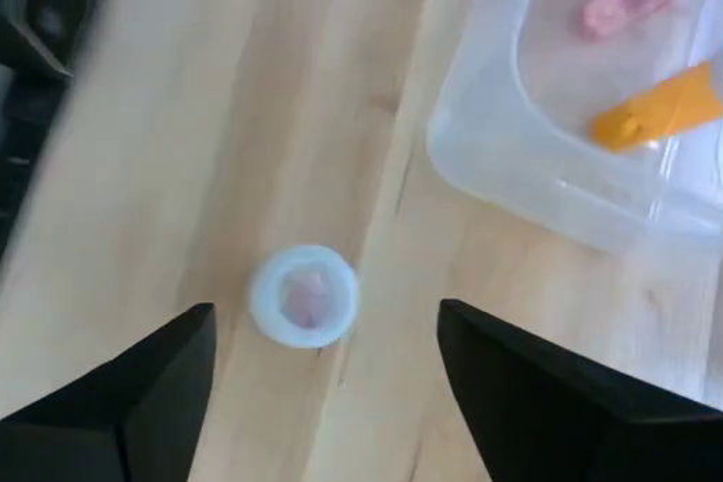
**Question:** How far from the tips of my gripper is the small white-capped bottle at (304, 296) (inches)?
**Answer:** 2.7

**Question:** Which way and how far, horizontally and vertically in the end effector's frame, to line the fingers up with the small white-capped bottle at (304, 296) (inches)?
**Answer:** left: 0.3, down: 0.9

